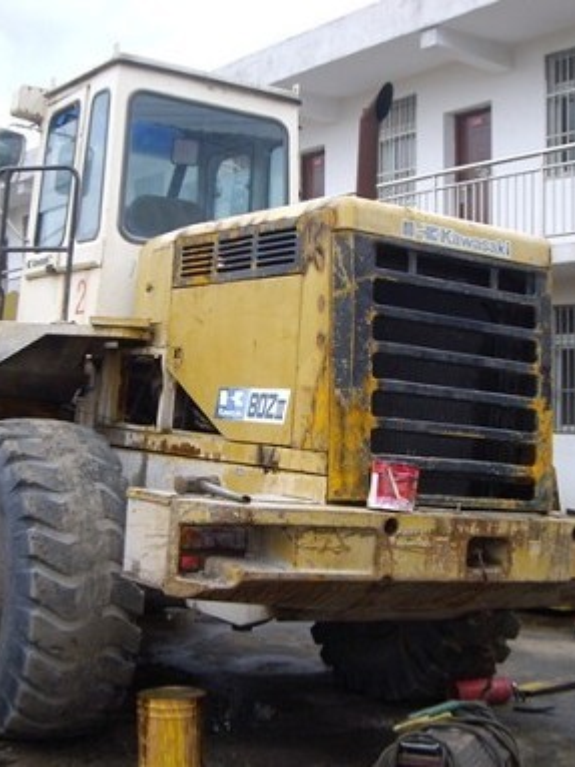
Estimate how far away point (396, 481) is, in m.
4.54
